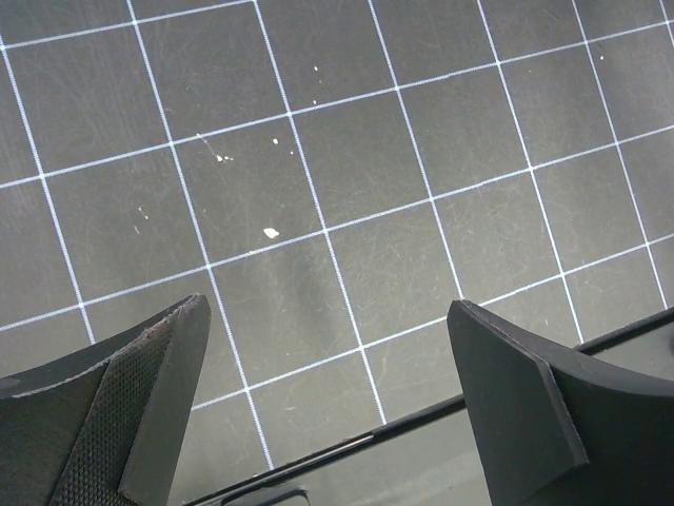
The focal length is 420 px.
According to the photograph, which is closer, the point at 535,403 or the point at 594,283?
the point at 535,403

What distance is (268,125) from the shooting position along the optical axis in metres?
0.363

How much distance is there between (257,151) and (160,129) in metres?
0.082

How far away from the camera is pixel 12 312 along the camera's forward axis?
32.1cm

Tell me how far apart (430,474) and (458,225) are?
228 mm

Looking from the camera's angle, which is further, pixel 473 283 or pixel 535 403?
pixel 473 283

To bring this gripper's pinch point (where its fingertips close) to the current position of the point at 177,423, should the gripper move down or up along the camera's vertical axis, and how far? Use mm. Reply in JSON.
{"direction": "down", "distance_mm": 30}

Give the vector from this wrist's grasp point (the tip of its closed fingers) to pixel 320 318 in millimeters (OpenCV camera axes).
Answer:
(-12, 37, 213)

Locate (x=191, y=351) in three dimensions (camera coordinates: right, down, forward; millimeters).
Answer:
(-47, 30, 131)

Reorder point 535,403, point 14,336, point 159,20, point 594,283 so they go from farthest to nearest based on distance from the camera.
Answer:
point 594,283
point 159,20
point 14,336
point 535,403

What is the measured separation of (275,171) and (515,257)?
241 millimetres

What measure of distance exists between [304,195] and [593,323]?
31.1cm

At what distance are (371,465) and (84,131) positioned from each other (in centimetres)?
37.3

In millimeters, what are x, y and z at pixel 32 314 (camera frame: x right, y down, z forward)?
(-242, 47, 324)

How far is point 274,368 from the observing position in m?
0.354

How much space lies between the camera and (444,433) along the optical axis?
0.374 metres

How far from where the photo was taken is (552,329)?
400 mm

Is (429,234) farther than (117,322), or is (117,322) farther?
(429,234)

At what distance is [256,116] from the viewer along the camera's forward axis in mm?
362

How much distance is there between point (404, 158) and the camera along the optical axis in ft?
1.257

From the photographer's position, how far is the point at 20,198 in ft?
1.072

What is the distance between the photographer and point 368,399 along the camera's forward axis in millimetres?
366

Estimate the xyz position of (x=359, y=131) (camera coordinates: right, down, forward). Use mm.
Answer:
(20, -113, 377)

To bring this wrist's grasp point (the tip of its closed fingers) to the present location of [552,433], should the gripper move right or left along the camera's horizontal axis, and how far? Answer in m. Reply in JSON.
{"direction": "right", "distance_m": 0.045}

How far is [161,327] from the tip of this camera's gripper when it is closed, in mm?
59

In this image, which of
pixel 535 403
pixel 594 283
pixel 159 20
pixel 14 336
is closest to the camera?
pixel 535 403

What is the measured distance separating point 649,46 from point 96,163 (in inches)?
21.97
